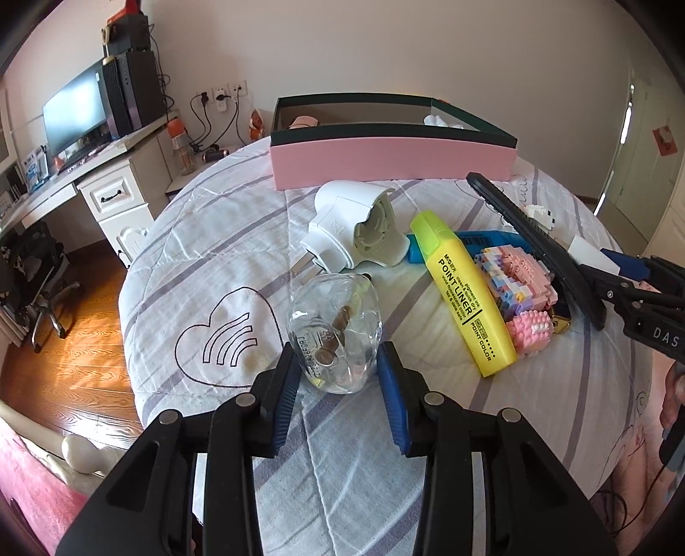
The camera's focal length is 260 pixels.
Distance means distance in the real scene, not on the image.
How far do you reckon point [506, 325] is from point [256, 498]? Tell me briefly. Around 14.4 cm, point to point.
I'm trying to tell which is farther from the camera, point [506, 325] or point [524, 256]. Answer in a sentence. That would be point [524, 256].
Can you estimate how far point [544, 376] is from point [524, 256]? Tell me briefly. About 7.6 cm, straight-line.
depth from camera for point [432, 361]
Answer in a sentence. The depth is 11.9 cm.
Guess how far point [441, 327] is from the lens. Tell me briefly. 13.2 cm from the camera.
3 cm — is point [256, 498] closer than that to the camera? Return a boolean. False
